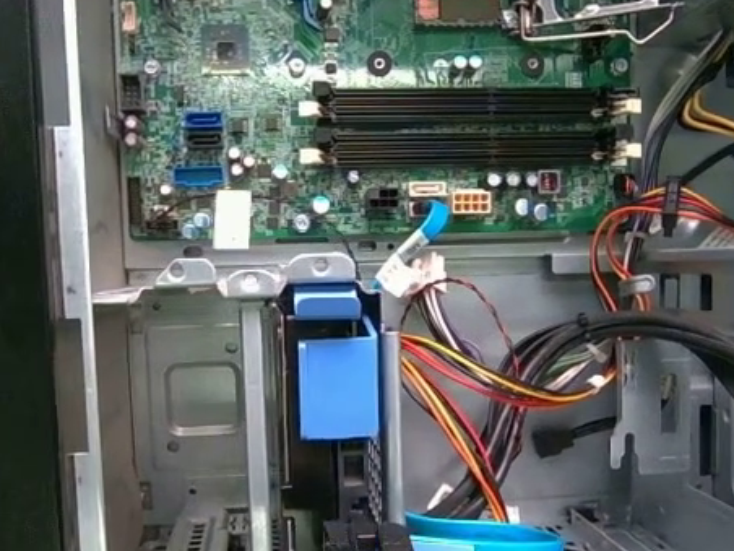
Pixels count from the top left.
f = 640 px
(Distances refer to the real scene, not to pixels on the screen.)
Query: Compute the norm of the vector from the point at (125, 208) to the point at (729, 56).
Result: 30.9 centimetres
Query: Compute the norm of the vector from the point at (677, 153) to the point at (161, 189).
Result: 25.7 centimetres
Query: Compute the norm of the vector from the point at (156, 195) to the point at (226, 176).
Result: 3.3 centimetres
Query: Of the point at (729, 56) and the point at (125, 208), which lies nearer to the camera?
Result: The point at (125, 208)
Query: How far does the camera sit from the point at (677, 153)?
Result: 34.0 centimetres
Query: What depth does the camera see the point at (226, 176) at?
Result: 29.4 centimetres
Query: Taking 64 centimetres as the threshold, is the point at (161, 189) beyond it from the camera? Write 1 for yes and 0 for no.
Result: 0
